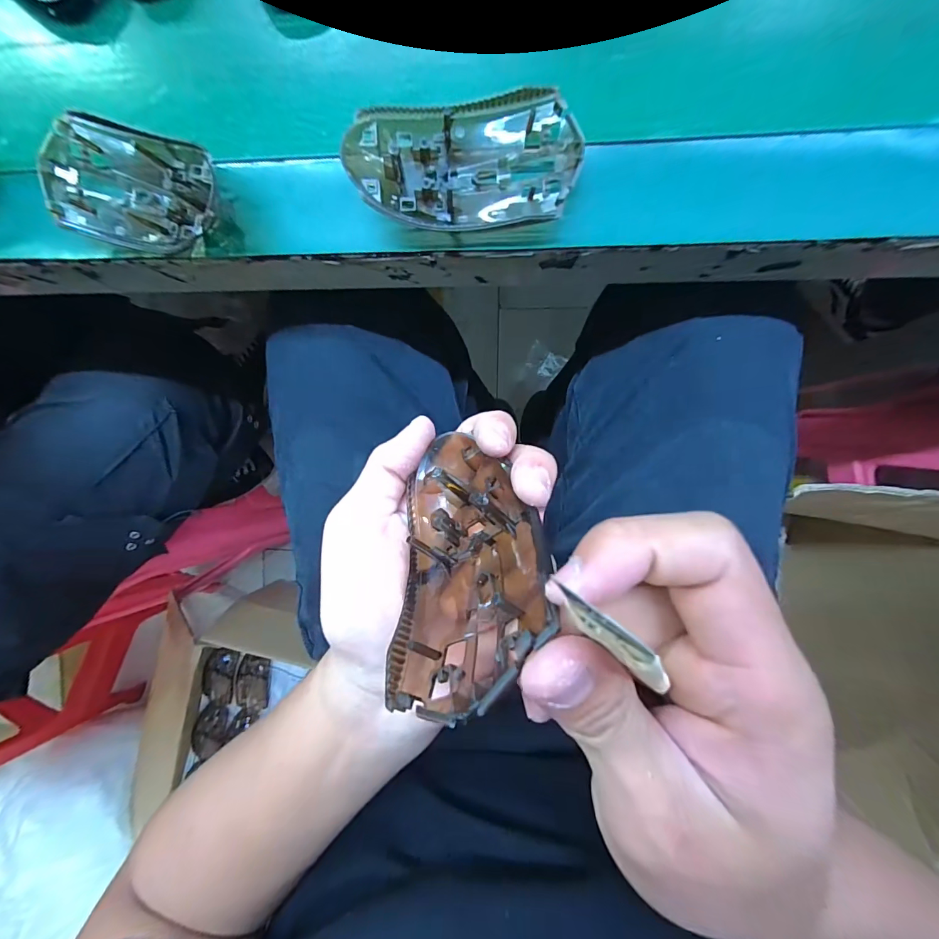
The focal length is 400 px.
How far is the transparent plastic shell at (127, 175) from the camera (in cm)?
21.7
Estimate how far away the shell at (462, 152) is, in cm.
20.1
